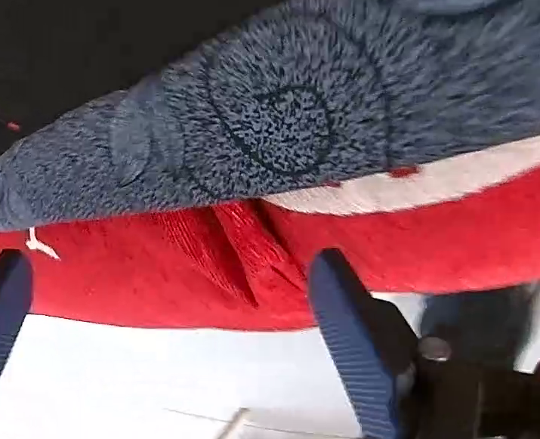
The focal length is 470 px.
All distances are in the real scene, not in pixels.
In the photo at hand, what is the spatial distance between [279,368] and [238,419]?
0.210 meters

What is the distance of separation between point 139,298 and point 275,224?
0.353ft

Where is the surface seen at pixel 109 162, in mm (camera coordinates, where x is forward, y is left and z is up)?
(157, 57, 20)

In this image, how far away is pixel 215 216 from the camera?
0.189 metres

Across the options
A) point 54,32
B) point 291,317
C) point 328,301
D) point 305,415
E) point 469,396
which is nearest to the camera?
point 469,396

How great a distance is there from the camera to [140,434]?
48.60 inches

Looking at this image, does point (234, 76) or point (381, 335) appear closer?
point (381, 335)

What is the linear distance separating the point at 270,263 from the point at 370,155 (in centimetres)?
8.5

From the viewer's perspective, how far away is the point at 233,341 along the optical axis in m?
0.917

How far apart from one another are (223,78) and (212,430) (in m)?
1.103

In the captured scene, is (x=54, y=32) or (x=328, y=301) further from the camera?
(x=54, y=32)

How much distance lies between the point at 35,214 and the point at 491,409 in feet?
0.682

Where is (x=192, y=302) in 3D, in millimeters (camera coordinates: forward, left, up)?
(224, 36, -41)

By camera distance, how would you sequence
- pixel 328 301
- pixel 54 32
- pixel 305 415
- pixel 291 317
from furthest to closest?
1. pixel 305 415
2. pixel 291 317
3. pixel 54 32
4. pixel 328 301

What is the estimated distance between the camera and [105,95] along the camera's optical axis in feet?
0.468

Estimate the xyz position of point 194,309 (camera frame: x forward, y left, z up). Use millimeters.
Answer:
(226, 36, -45)

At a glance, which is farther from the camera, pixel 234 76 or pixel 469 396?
pixel 234 76

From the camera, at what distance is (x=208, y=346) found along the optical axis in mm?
964

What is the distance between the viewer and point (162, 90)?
12.9cm

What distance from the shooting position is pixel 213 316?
227 millimetres

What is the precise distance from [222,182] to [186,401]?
1066 mm

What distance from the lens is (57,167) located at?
176 mm

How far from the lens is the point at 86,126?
0.155m
